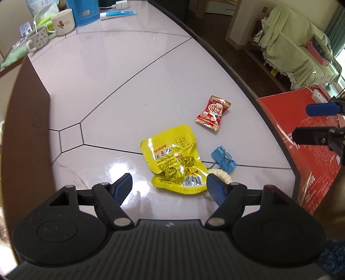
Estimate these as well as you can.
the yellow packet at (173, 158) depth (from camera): 22cm
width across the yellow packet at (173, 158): 7cm
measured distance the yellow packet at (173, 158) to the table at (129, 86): 17cm
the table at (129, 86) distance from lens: 30cm
